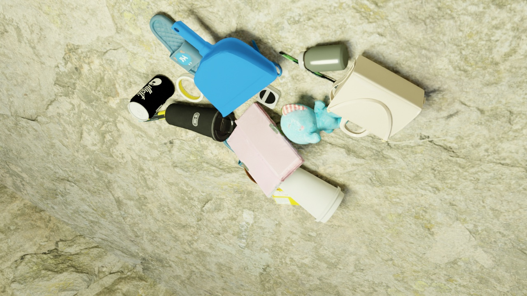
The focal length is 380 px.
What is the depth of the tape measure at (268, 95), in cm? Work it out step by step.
Endpoints: (256, 94), (276, 104)
Actual size ~ 6.2 cm
Size in the image = sqrt((276 - 256)**2 + (104 - 94)**2) = 22 px
Depth = focal length * actual size / size in the image = 380 * 6.2 / 22 = 107.1 cm
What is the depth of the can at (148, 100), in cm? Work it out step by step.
Endpoints: (169, 78), (134, 116)
Actual size ~ 15.9 cm
Size in the image = sqrt((169 - 134)**2 + (116 - 78)**2) = 52 px
Depth = focal length * actual size / size in the image = 380 * 15.9 / 52 = 116.2 cm
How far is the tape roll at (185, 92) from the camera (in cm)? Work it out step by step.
Endpoints: (182, 75), (197, 102)
Actual size ~ 9.7 cm
Size in the image = sqrt((197 - 182)**2 + (102 - 75)**2) = 31 px
Depth = focal length * actual size / size in the image = 380 * 9.7 / 31 = 118.9 cm
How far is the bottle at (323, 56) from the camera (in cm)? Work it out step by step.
Endpoints: (298, 60), (349, 56)
Actual size ~ 11.9 cm
Size in the image = sqrt((349 - 298)**2 + (60 - 56)**2) = 51 px
Depth = focal length * actual size / size in the image = 380 * 11.9 / 51 = 88.7 cm
